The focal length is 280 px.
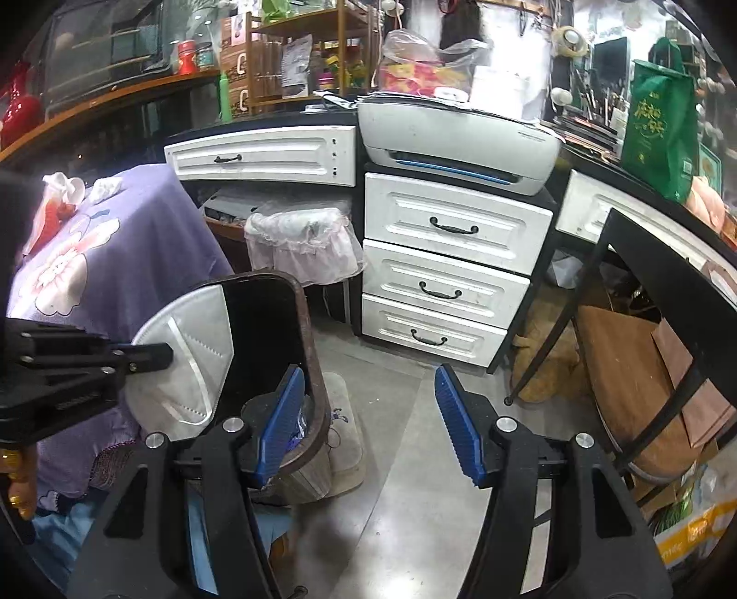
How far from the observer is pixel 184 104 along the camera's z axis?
1.01 metres

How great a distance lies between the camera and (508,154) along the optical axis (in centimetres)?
42.9

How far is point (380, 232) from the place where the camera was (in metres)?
0.68

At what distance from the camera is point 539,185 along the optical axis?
466 mm

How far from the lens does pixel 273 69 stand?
75.8cm

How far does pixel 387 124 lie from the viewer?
478 mm

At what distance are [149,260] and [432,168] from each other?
0.52 m

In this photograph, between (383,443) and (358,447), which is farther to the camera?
(383,443)

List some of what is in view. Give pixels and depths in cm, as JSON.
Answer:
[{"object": "grey floor", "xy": [406, 507], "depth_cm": 56.9}]

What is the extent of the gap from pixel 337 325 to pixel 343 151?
2.101 feet

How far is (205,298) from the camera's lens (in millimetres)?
187

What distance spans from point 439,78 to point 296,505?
107.0 cm

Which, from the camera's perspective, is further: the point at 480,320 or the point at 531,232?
the point at 480,320

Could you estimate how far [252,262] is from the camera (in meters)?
0.85

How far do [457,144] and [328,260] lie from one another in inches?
16.96

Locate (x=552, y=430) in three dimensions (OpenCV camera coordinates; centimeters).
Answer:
(59.2, 43.1, 70.0)

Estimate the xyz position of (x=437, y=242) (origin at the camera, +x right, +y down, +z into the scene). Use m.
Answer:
(0.160, -0.129, 0.641)

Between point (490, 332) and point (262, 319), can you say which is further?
point (490, 332)
